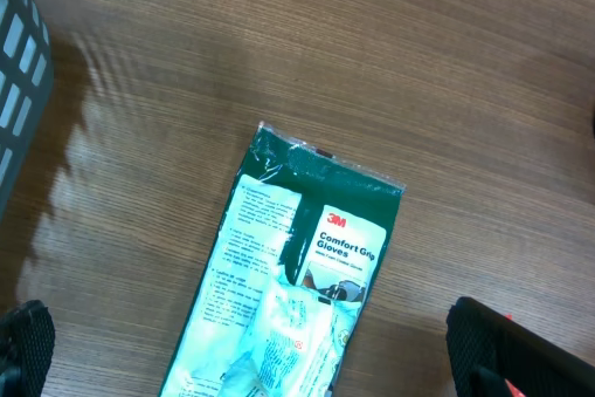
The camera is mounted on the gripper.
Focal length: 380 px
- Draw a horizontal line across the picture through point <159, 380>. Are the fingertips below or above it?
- In the picture, the fingertips are above point <159, 380>.
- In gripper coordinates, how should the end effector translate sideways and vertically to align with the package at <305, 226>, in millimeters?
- The gripper should go 43 mm to the right and 88 mm down.
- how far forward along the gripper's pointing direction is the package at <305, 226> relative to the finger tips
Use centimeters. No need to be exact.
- The package at <305, 226> is 18 cm ahead.
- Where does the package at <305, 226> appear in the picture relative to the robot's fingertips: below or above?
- The package at <305, 226> appears above the robot's fingertips in the picture.
